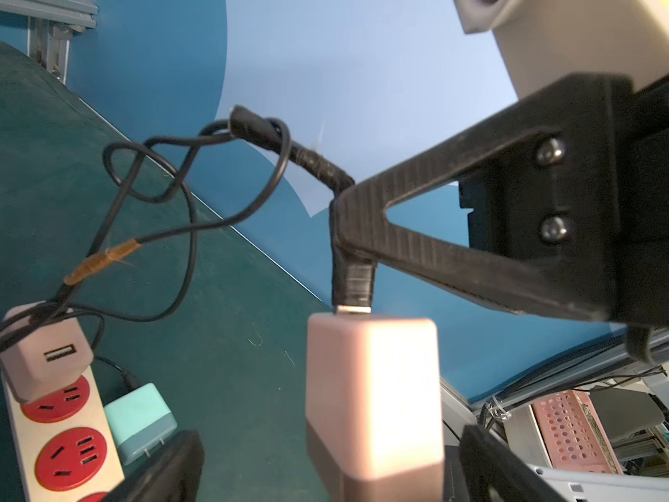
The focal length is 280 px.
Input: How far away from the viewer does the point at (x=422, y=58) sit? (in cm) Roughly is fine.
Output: It's roughly 34 centimeters from the lens.
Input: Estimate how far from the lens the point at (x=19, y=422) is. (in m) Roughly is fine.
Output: Somewhere near 0.18 meters.
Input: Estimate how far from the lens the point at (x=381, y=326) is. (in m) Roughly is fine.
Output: Somewhere near 0.07 meters.
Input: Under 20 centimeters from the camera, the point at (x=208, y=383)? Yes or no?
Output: no
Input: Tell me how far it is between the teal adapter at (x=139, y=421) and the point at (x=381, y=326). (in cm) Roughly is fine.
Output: That's roughly 25 centimeters.
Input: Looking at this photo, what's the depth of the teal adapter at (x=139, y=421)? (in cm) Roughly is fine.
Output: Roughly 22 centimeters from the viewpoint.
